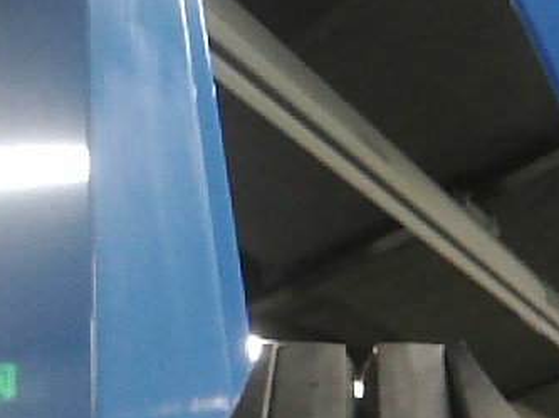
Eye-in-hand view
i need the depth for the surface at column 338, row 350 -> 10.6cm
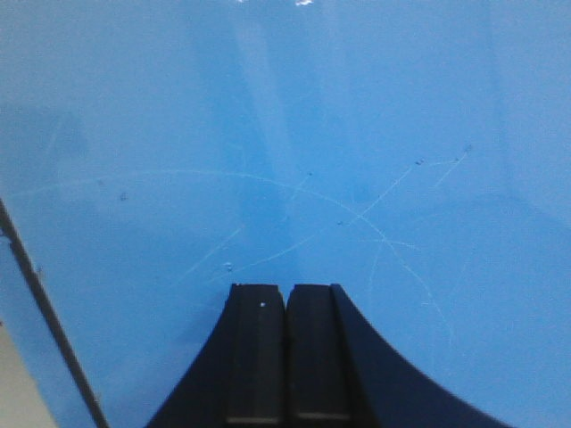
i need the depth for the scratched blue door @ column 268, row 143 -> 13.7cm
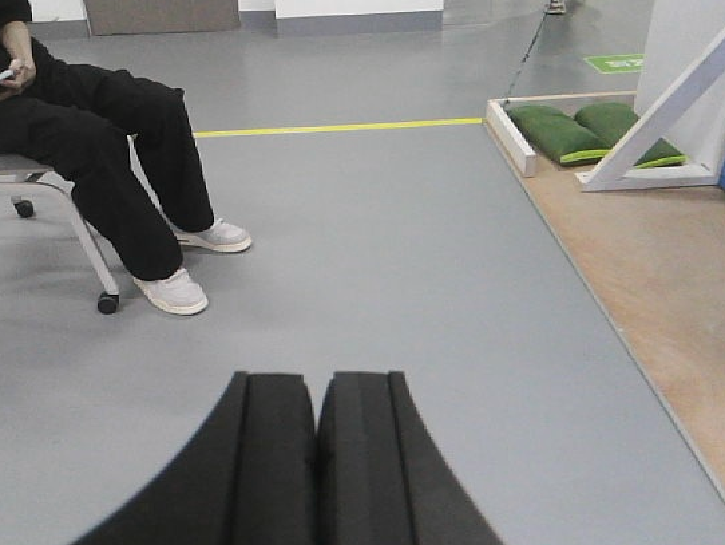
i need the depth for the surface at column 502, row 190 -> 217.4cm
